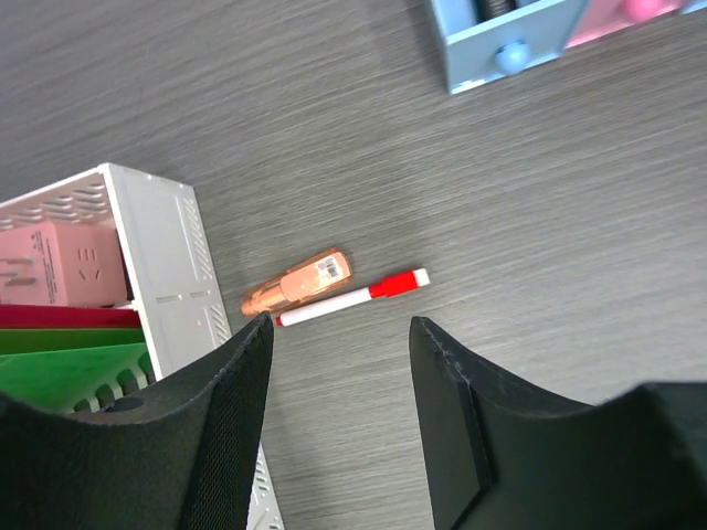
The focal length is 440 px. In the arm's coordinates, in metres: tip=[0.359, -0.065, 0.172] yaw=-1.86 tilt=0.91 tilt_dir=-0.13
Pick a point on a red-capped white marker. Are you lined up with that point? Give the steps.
Red-capped white marker: at (350, 296)
Going straight down, the gripper lands at: (389, 298)
Gap right in the picture ~ -0.026 m
Gap up in the picture ~ 0.001 m
Picture right, in the arm's axes = (cos(yaw), sin(yaw)) = (cos(-1.86), sin(-1.86)) = (-0.285, -0.958)
Picture up, in the arm's axes = (-sin(yaw), cos(yaw)) = (0.958, -0.285)
Move = gap right * picture right + gap up * picture up = -0.026 * (-0.285, -0.958) + 0.001 * (0.958, -0.285) = (0.008, 0.025) m
New position = tip + move = (0.359, -0.065) + (0.008, 0.025) = (0.367, -0.040) m
Distance to move = sqrt(0.008**2 + 0.025**2) = 0.026 m
Lined up (within 0.02 m)? 0.026 >= 0.02, so no
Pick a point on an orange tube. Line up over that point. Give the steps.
Orange tube: at (296, 283)
Going straight down, the gripper lands at: (389, 298)
Gap right in the picture ~ -0.064 m
Gap up in the picture ~ 0.010 m
Picture right, in the arm's axes = (cos(yaw), sin(yaw)) = (cos(-1.86), sin(-1.86)) = (-0.285, -0.958)
Picture up, in the arm's axes = (-sin(yaw), cos(yaw)) = (0.958, -0.285)
Move = gap right * picture right + gap up * picture up = -0.064 * (-0.285, -0.958) + 0.010 * (0.958, -0.285) = (0.028, 0.058) m
New position = tip + move = (0.359, -0.065) + (0.028, 0.058) = (0.387, -0.007) m
Distance to move = sqrt(0.028**2 + 0.058**2) = 0.064 m
Already lined up (within 0.02 m)? 0.064 >= 0.02, so no
